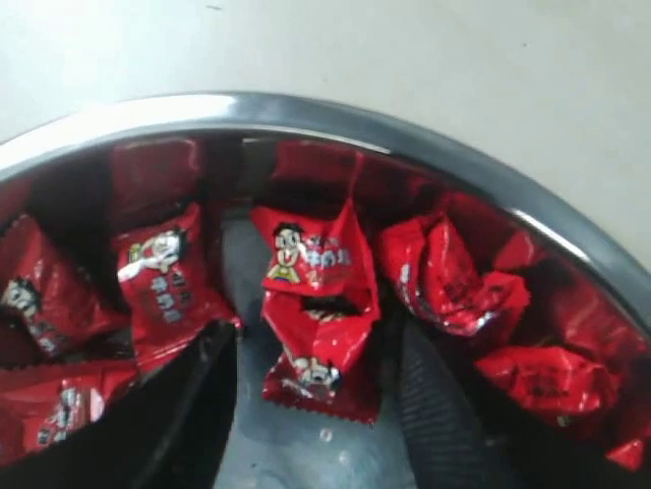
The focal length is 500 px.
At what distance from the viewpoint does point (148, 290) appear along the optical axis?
0.402 ft

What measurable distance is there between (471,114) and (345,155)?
0.05 meters

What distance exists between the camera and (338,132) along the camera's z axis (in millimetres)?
102

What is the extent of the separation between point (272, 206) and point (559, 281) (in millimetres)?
69

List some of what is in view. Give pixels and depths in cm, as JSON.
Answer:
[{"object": "red candy", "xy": [323, 351], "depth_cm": 11.5}, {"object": "bowl floor", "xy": [306, 448], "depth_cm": 13.3}]

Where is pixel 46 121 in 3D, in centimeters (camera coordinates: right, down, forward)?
(-8.2, -3.0, 14.9)

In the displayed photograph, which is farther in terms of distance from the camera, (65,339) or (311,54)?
(311,54)

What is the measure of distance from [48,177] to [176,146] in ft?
0.10

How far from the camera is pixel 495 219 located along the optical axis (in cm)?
10.7

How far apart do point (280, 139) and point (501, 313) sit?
63 mm

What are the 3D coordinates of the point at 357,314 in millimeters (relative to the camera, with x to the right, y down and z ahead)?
(8, 22, 119)

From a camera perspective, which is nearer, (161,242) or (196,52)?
(161,242)

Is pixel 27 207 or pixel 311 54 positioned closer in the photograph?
pixel 27 207

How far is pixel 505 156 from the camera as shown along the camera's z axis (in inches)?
5.45

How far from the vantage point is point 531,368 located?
0.11 meters

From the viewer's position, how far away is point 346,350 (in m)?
0.11

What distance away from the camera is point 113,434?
0.07 meters

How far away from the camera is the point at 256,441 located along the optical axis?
0.13 metres
